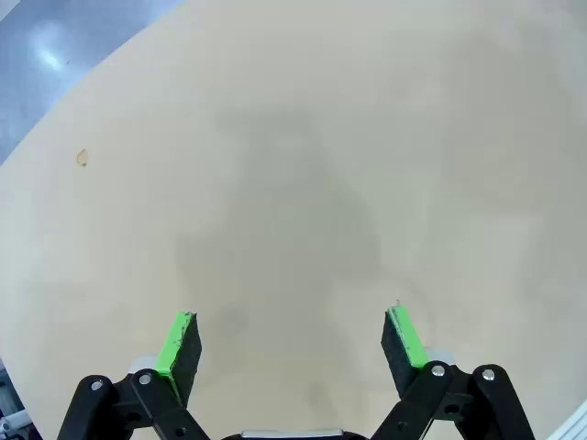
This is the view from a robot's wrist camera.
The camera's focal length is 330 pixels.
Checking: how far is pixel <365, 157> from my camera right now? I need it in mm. 260 millimetres
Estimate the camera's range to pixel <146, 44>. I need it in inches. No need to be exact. 12 inches
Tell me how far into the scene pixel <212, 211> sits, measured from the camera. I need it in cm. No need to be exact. 27 centimetres
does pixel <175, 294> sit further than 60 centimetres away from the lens no
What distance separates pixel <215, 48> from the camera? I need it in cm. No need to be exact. 29 centimetres
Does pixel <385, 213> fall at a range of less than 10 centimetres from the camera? no
